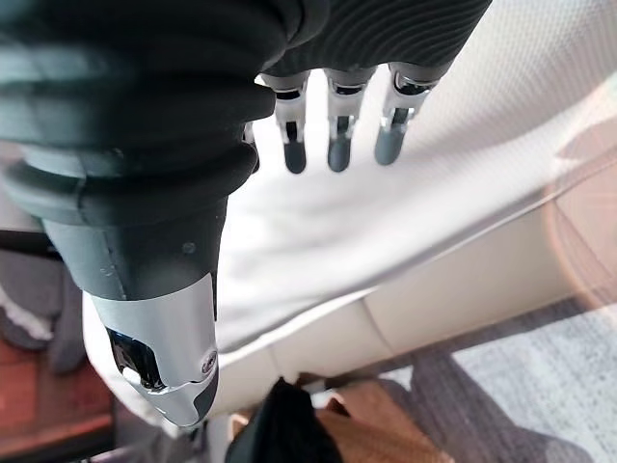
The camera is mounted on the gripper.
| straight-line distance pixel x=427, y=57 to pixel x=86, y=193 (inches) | 3.7 |
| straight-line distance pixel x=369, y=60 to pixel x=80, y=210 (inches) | 3.3 |
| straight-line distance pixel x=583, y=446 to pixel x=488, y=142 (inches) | 18.7 |
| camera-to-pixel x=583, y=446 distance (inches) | 16.0 |
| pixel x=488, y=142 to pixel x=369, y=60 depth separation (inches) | 4.3 |
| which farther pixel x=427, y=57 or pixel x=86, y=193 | pixel x=427, y=57 |
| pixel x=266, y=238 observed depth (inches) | 11.7 |
